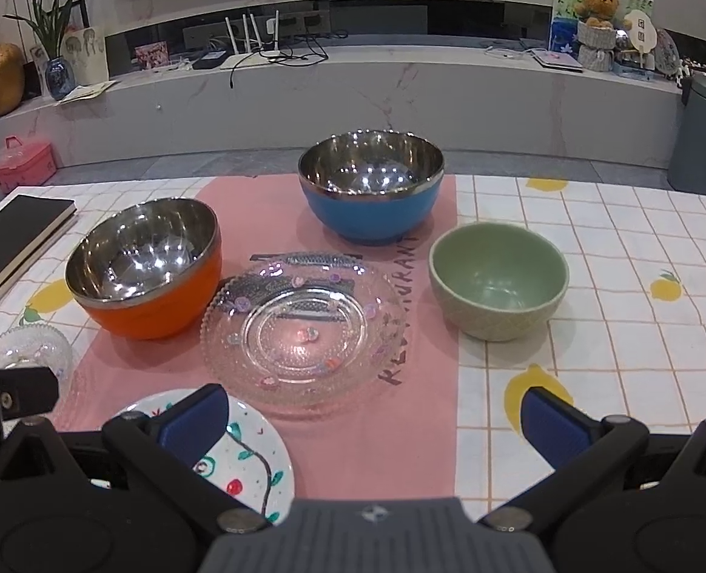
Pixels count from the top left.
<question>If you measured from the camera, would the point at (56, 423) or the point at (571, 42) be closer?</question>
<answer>the point at (56, 423)</answer>
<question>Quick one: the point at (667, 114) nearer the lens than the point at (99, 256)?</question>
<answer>no</answer>
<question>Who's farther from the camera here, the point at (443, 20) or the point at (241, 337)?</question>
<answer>the point at (443, 20)</answer>
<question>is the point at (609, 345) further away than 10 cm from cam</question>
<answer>yes</answer>
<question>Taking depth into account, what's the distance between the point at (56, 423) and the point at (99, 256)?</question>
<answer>14.0 cm</answer>
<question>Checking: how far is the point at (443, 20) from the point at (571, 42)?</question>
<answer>47.0 cm</answer>
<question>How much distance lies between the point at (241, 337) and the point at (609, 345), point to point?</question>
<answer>27.8 cm</answer>
